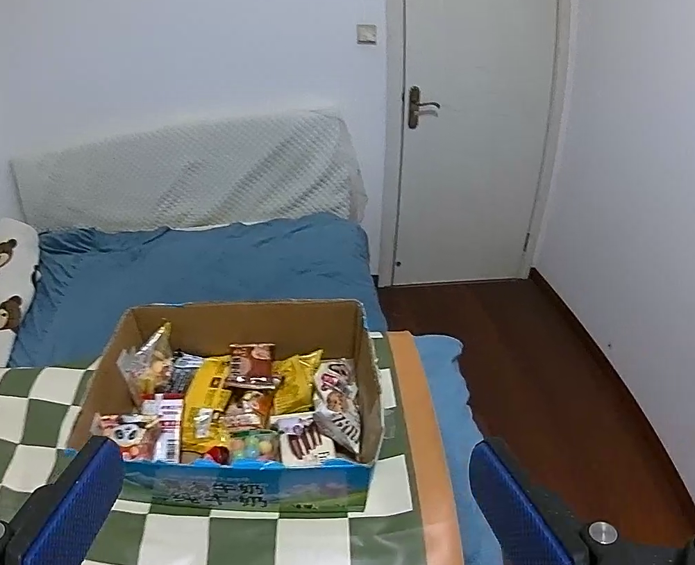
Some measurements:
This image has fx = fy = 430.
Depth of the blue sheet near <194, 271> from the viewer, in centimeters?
144.7 cm.
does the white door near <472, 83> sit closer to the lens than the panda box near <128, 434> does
No.
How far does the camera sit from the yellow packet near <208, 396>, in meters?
0.509 m.
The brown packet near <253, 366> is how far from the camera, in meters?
0.546 m.
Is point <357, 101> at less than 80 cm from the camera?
No.
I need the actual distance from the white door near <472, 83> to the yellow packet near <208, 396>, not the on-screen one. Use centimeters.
173.8 cm.
